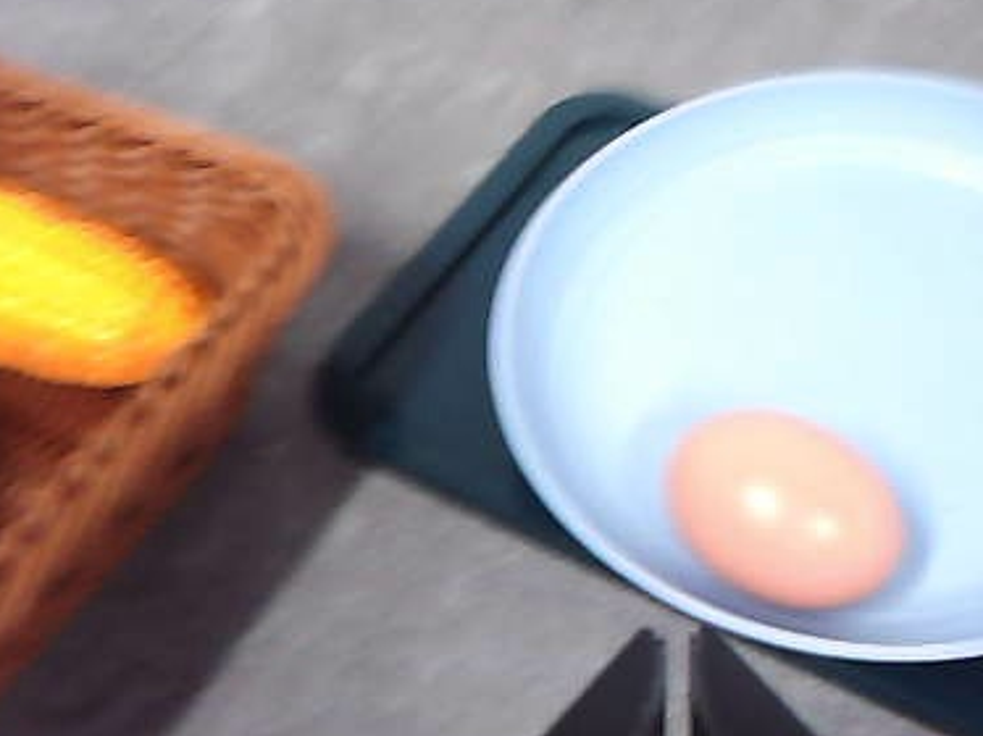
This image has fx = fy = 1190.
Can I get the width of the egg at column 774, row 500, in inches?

It's about 2.2 in across.

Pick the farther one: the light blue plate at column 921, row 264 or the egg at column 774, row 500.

Probably the light blue plate.

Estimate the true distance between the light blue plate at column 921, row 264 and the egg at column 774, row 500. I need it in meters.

Around 0.119 m, point to point.

